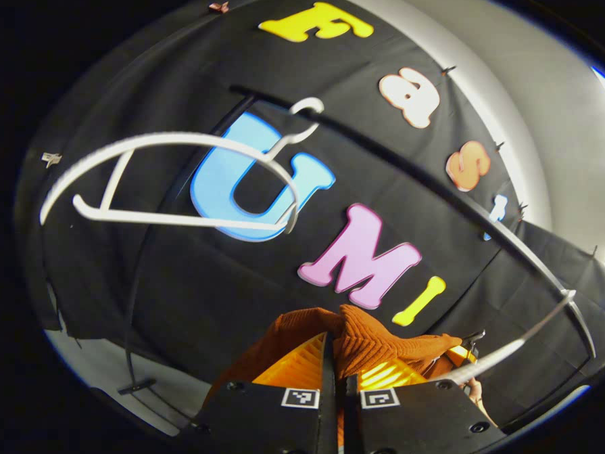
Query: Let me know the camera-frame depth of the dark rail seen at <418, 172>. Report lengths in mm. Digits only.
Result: 159
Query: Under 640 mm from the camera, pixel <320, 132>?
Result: Yes.
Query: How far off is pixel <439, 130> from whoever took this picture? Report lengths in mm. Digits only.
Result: 537
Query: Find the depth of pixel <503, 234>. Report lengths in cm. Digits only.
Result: 12.7
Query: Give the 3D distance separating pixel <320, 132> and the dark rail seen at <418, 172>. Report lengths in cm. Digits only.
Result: 39.0
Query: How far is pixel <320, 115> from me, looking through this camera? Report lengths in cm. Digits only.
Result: 19.1
